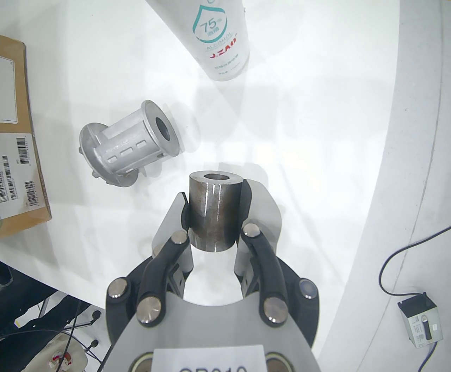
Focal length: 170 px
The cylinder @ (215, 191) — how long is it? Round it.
6 cm
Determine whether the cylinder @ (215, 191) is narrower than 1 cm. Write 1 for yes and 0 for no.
0
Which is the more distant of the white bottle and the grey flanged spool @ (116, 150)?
The grey flanged spool
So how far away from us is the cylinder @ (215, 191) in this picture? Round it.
11 cm
